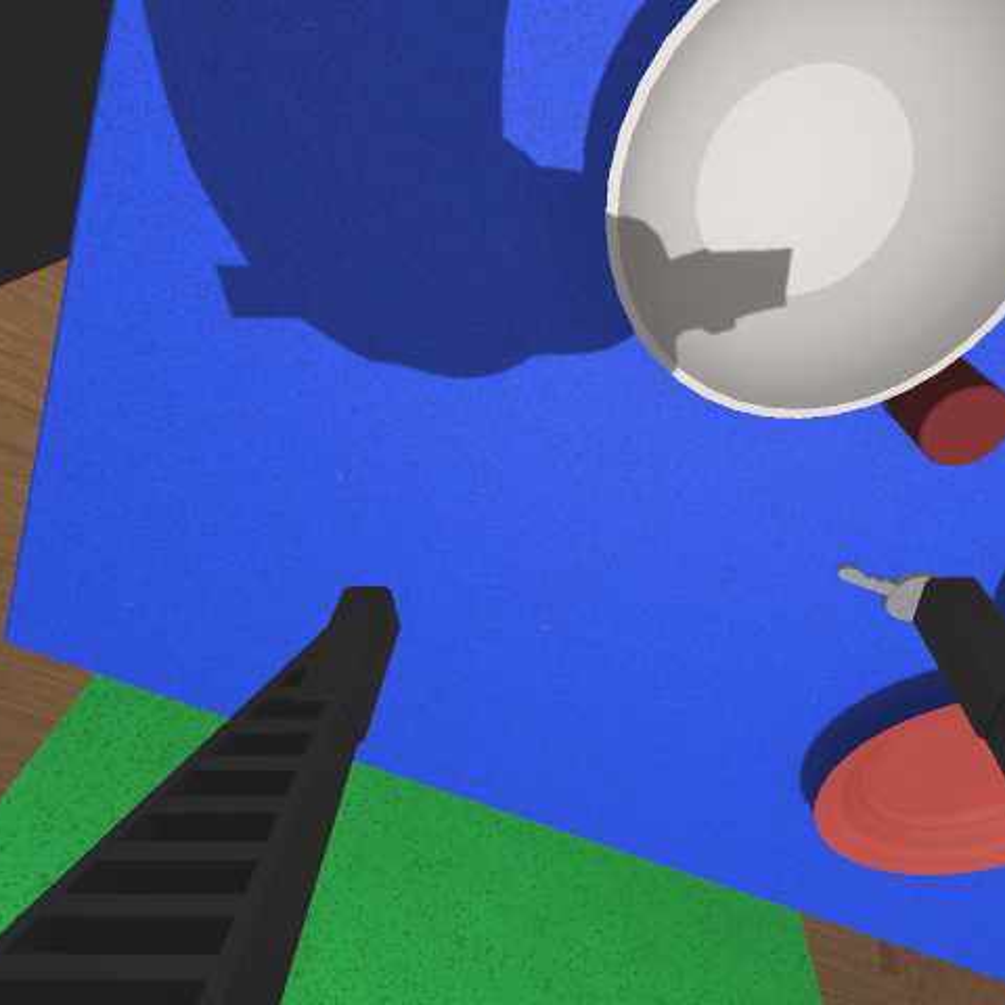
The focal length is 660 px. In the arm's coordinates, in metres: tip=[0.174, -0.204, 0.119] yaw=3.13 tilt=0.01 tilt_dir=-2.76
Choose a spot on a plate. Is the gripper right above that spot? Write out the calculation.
Plate: pixel (924, 802)
Going straight down, the gripper lands at: (616, 332)
Gap right in the picture ≈ 0.175 m
Gap up in the picture ≈ -0.280 m
Picture right, in the arm's axes = (cos(yaw), sin(yaw)) = (cos(3.13), sin(3.13)) = (-1.000, 0.012)
Picture up, in the arm's axes = (-sin(yaw), cos(yaw)) = (-0.012, -1.000)
Move = gap right * picture right + gap up * picture up = 0.175 * (-1.000, 0.012) + (-0.280) * (-0.012, -1.000) = (-0.172, 0.282) m
New position = tip + move = (0.174, -0.204) + (-0.172, 0.282) = (0.002, 0.078) m
Distance to move = sqrt((-0.172)^2 + 0.282^2) = 0.330 m
Lined up (within 0.02 m)? 0.330 >= 0.02, so no
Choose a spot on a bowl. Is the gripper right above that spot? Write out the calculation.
Bowl: pixel (842, 191)
Going straight down, the gripper lands at: (616, 332)
Gap right in the picture ≈ 0.067 m
Gap up in the picture ≈ 0.043 m
Picture right, in the arm's axes = (cos(yaw), sin(yaw)) = (cos(3.13), sin(3.13)) = (-1.000, 0.012)
Picture up, in the arm's axes = (-sin(yaw), cos(yaw)) = (-0.012, -1.000)
Move = gap right * picture right + gap up * picture up = 0.067 * (-1.000, 0.012) + 0.043 * (-0.012, -1.000) = (-0.068, -0.042) m
New position = tip + move = (0.174, -0.204) + (-0.068, -0.042) = (0.106, -0.246) m
Distance to move = sqrt((-0.068)^2 + (-0.042)^2) = 0.080 m
Lined up (within 0.02 m)? 0.080 >= 0.02, so no
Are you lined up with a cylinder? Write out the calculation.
Cylinder: pixel (955, 415)
Going straight down, the gripper lands at: (616, 332)
Gap right in the picture ≈ 0.107 m
Gap up in the picture ≈ -0.020 m
Picture right, in the arm's axes = (cos(yaw), sin(yaw)) = (cos(3.13), sin(3.13)) = (-1.000, 0.012)
Picture up, in the arm's axes = (-sin(yaw), cos(yaw)) = (-0.012, -1.000)
Move = gap right * picture right + gap up * picture up = 0.107 * (-1.000, 0.012) + (-0.020) * (-0.012, -1.000) = (-0.107, 0.021) m
New position = tip + move = (0.174, -0.204) + (-0.107, 0.021) = (0.067, -0.183) m
Distance to move = sqrt((-0.107)^2 + 0.021^2) = 0.109 m
Lined up (within 0.02 m)? 0.109 >= 0.02, so no
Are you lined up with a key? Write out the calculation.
Key: pixel (890, 589)
Going straight down, the gripper lands at: (616, 332)
Gap right in the picture ≈ 0.119 m
Gap up in the picture ≈ -0.117 m
Picture right, in the arm's axes = (cos(yaw), sin(yaw)) = (cos(3.13), sin(3.13)) = (-1.000, 0.012)
Picture up, in the arm's axes = (-sin(yaw), cos(yaw)) = (-0.012, -1.000)
Move = gap right * picture right + gap up * picture up = 0.119 * (-1.000, 0.012) + (-0.117) * (-0.012, -1.000) = (-0.118, 0.118) m
New position = tip + move = (0.174, -0.204) + (-0.118, 0.118) = (0.056, -0.086) m
Distance to move = sqrt((-0.118)^2 + 0.118^2) = 0.167 m
Lined up (within 0.02 m)? 0.167 >= 0.02, so no
